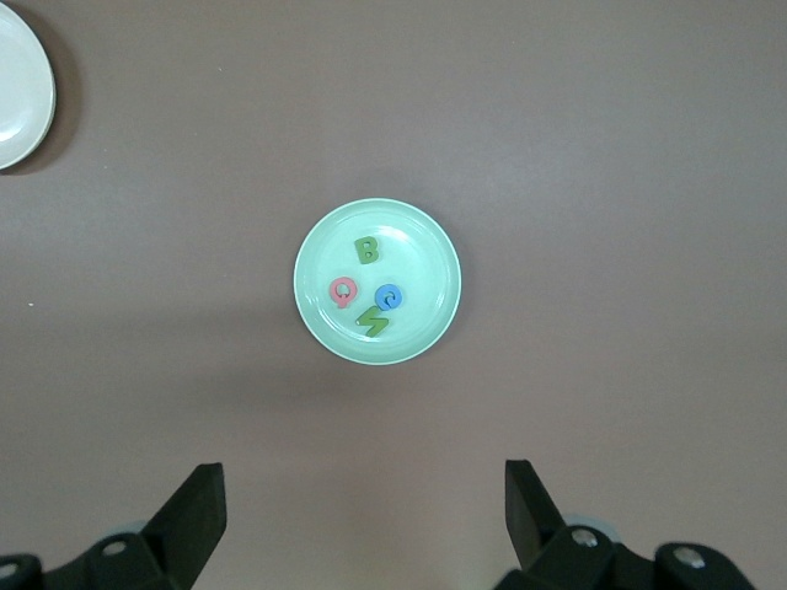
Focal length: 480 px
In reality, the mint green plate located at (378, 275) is 20 centimeters wide.
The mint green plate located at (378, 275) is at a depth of 59 centimeters.
